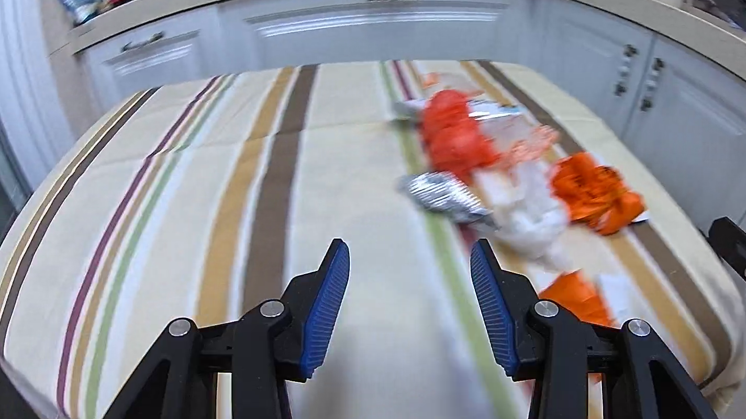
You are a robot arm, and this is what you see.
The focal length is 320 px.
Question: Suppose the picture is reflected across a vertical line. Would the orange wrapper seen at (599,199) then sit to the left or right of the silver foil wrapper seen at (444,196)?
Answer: Left

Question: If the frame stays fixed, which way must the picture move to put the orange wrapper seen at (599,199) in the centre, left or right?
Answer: Left

